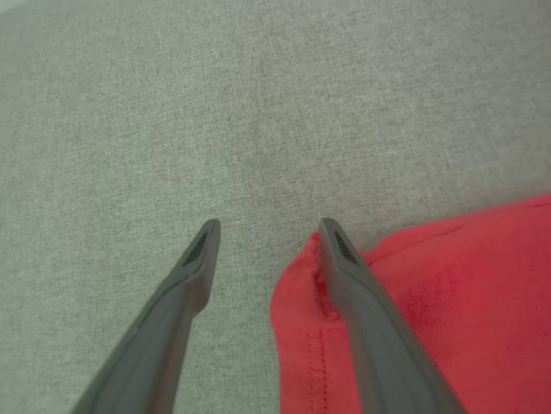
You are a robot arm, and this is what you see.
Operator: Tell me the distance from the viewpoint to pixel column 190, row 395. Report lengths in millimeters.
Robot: Its depth is about 118 mm.
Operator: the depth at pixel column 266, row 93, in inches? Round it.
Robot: Maybe 5 in.
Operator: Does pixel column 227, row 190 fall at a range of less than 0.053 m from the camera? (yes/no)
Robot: no
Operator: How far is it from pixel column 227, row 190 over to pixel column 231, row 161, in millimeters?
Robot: About 14 mm apart.
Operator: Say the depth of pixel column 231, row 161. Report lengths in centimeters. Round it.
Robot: 13 cm.
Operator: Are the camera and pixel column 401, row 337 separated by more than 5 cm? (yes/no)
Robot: yes
